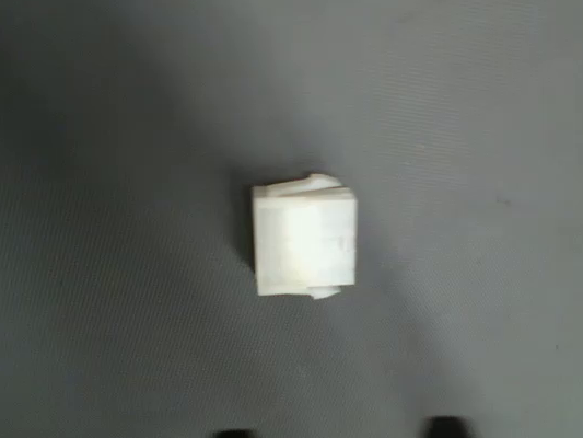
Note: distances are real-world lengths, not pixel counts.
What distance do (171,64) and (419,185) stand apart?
6.9cm

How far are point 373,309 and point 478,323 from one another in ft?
0.10

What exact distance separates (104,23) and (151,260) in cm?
5.8

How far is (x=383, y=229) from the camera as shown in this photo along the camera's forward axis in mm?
175

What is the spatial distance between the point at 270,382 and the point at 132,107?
0.273 ft

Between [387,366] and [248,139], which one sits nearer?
[248,139]

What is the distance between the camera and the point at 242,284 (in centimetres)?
17.6

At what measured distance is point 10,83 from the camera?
0.505 feet

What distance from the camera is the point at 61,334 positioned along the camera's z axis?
0.17 metres

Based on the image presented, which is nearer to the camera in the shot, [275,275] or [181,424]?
[275,275]

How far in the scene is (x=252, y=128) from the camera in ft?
0.54

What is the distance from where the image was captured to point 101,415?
0.601 feet

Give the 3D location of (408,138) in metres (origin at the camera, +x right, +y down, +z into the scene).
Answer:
(0.030, -0.020, 0.168)

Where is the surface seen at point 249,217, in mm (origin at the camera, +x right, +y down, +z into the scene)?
(-11, 0, 170)

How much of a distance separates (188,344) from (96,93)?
6.9 centimetres

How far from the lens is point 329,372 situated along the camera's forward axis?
0.614 feet

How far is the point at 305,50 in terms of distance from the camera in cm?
15.9

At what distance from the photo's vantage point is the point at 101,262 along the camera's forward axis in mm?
170

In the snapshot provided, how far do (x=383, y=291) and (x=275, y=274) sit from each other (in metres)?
0.03

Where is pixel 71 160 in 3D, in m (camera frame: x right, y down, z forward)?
(-0.052, -0.014, 0.161)
